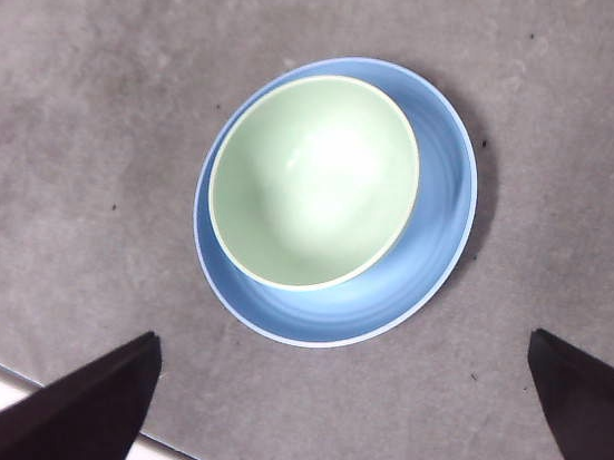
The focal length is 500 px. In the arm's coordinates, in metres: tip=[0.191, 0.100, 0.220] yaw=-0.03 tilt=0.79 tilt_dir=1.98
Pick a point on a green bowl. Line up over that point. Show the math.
Green bowl: pixel (314, 178)
Going straight down, the gripper lands at: (474, 378)
Gap right in the picture ≈ -0.101 m
Gap up in the picture ≈ 0.137 m
Picture right, in the arm's axes = (cos(yaw), sin(yaw)) = (cos(-0.03), sin(-0.03)) = (1.000, -0.030)
Picture up, in the arm's axes = (-sin(yaw), cos(yaw)) = (0.030, 1.000)
Move = gap right × picture right + gap up × picture up = -0.101 × (1.000, -0.030) + 0.137 × (0.030, 1.000) = (-0.097, 0.140) m
Target = tip + move = (0.191, 0.100) + (-0.097, 0.140) = (0.094, 0.240) m
Length of the move = √((-0.097)² + 0.140²) = 0.170 m
Lined up before moving (within 0.02 m)? 0.170 ≥ 0.02, so no
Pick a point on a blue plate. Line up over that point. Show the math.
Blue plate: pixel (349, 312)
Going straight down, the gripper lands at: (474, 378)
Gap right in the picture ≈ -0.075 m
Gap up in the picture ≈ 0.041 m
Picture right, in the arm's axes = (cos(yaw), sin(yaw)) = (cos(-0.03), sin(-0.03)) = (1.000, -0.030)
Picture up, in the arm's axes = (-sin(yaw), cos(yaw)) = (0.030, 1.000)
Move = gap right × picture right + gap up × picture up = -0.075 × (1.000, -0.030) + 0.041 × (0.030, 1.000) = (-0.074, 0.043) m
Target = tip + move = (0.191, 0.100) + (-0.074, 0.043) = (0.117, 0.143) m
Length of the move = √((-0.074)² + 0.043²) = 0.086 m
Lined up before moving (within 0.02 m)? 0.086 ≥ 0.02, so no
